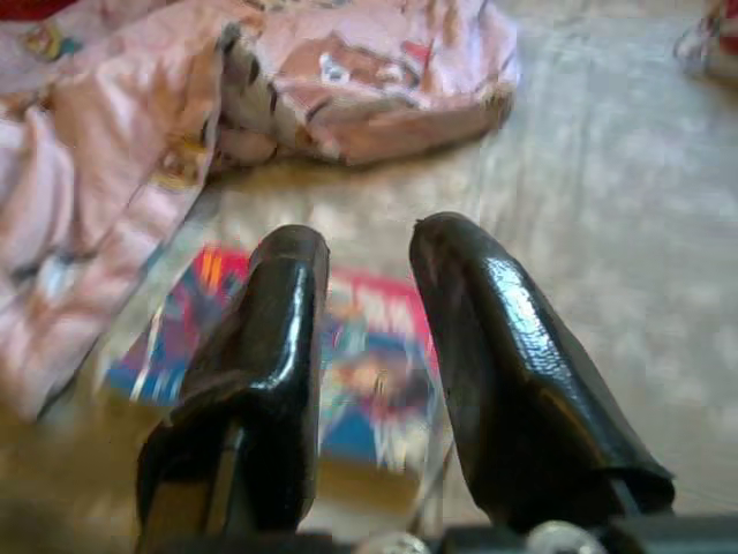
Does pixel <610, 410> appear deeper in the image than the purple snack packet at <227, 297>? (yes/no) This image doesn't seem to have a purple snack packet in it.
